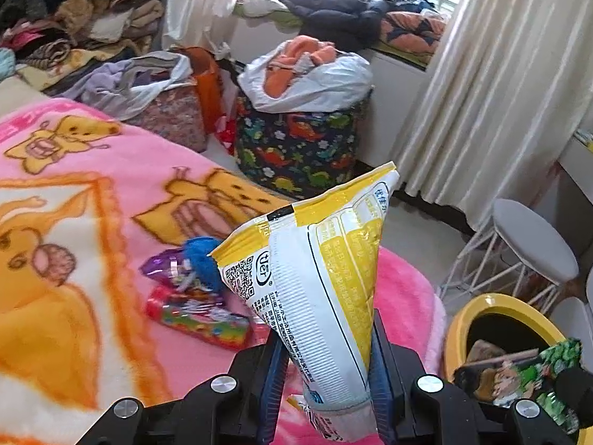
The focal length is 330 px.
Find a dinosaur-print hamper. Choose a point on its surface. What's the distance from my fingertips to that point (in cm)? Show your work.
Where the fingertips would meet: at (322, 331), depth ≈ 13.1 cm
Dinosaur-print hamper: at (302, 143), depth ≈ 113.5 cm
Ahead = object depth - fingertip depth = 113.5 - 13.1 = 100.4 cm
Right of the fingertips ≈ -7.4 cm
Down from the fingertips ≈ -40.7 cm
Distance = √(ahead² + right² + down²) = √(100.4² + (-7.4)² + (-40.7)²) = 108.6 cm
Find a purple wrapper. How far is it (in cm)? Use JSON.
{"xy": [167, 265], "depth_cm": 27.0}
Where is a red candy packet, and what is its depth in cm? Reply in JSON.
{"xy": [201, 315], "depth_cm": 25.5}
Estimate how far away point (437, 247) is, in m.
1.401
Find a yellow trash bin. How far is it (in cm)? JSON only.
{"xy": [492, 304], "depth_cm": 37.9}
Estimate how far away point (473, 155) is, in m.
1.255
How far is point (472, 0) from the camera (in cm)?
84.6
